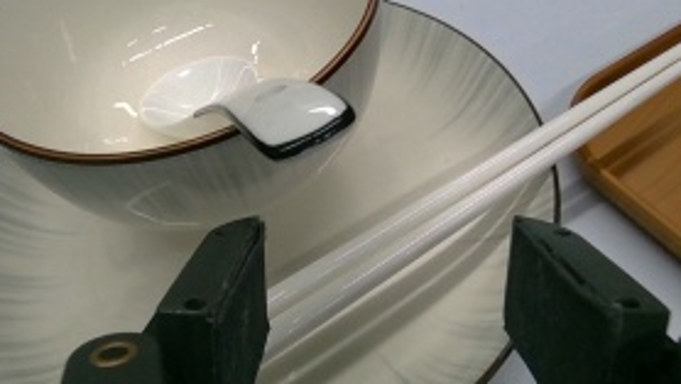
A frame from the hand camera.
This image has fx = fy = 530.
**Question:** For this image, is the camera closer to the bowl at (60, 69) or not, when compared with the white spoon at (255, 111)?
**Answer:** No

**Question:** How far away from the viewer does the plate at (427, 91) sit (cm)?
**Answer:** Estimated at 19.7 centimetres.

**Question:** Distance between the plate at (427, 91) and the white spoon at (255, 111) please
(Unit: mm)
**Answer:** They're about 112 millimetres apart.

